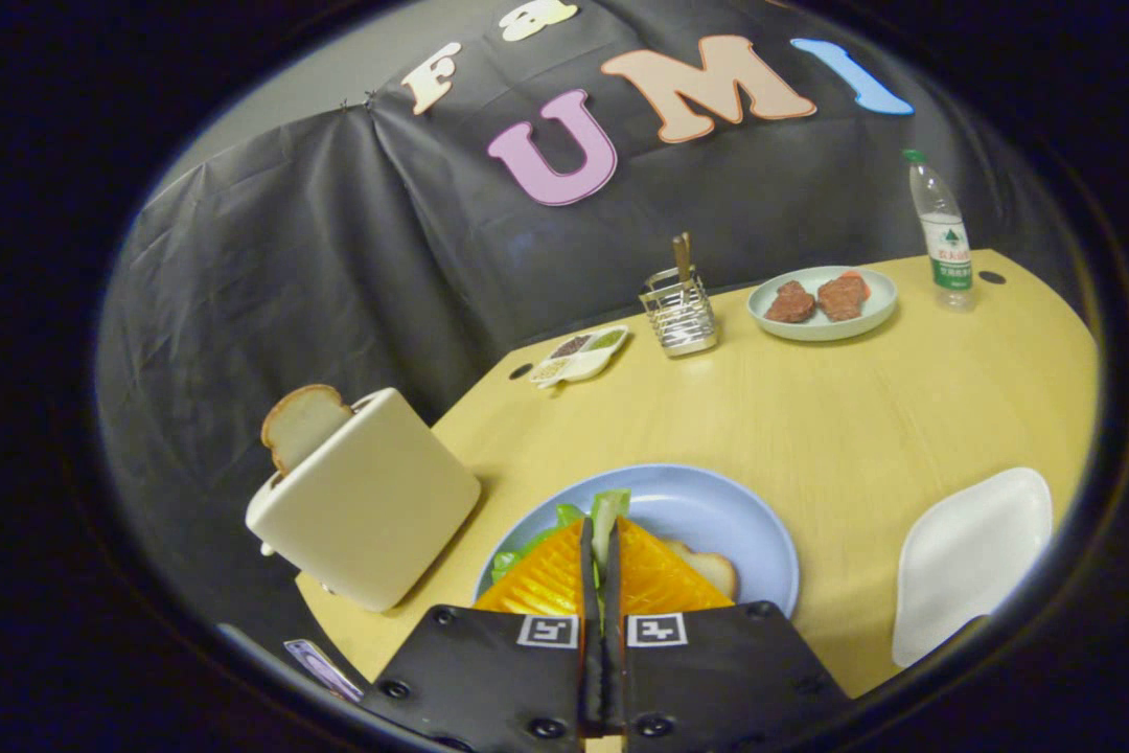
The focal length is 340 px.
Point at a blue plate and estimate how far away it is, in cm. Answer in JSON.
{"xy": [735, 515], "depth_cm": 18.6}
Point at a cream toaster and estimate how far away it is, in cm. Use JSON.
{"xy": [373, 504], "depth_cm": 23.0}
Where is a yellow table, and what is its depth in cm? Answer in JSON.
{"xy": [849, 408], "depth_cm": 23.0}
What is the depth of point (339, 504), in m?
0.201
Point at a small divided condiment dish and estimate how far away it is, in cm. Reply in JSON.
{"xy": [579, 358], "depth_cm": 54.9}
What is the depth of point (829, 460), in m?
0.200
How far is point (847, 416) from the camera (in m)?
0.224
